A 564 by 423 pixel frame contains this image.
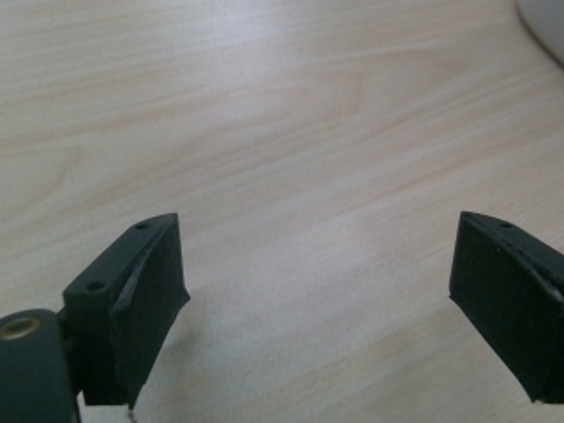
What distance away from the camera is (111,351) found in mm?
65

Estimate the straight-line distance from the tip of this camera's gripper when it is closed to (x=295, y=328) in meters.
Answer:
0.030

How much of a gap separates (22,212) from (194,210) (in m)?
0.059

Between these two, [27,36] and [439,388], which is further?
[27,36]

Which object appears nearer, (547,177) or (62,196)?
(62,196)

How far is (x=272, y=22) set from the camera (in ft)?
0.652

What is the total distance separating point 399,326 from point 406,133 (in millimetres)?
85

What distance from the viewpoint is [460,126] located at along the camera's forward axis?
0.172 meters

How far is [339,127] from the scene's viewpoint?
164 millimetres

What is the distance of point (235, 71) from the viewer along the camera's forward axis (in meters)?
0.176

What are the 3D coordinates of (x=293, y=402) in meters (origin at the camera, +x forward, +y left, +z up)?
(0.108, -0.003, -0.054)

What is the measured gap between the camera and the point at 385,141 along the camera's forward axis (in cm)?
16.3

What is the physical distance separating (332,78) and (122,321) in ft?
0.491

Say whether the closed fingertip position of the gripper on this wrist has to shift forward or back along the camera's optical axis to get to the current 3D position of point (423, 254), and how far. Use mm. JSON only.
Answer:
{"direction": "forward", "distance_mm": 23}

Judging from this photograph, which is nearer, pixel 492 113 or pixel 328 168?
pixel 328 168

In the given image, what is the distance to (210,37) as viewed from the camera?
0.187m

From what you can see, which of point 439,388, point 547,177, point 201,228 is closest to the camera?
point 439,388

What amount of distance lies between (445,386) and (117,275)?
0.325ft

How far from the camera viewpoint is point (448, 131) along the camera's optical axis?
169mm

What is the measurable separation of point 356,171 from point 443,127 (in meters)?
0.050

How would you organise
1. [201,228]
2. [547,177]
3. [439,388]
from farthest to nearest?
1. [547,177]
2. [201,228]
3. [439,388]

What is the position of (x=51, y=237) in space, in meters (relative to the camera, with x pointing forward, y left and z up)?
(0.127, 0.077, -0.009)

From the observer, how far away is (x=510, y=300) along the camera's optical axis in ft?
0.253

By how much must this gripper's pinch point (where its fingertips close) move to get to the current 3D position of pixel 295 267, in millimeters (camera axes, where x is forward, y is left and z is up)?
(16, 5, -11)

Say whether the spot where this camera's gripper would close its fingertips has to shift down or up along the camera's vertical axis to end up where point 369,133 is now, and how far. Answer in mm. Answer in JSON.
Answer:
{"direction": "up", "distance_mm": 41}

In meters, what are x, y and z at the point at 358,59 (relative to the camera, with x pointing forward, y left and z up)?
(0.190, -0.038, 0.076)

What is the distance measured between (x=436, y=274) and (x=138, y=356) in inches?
3.98
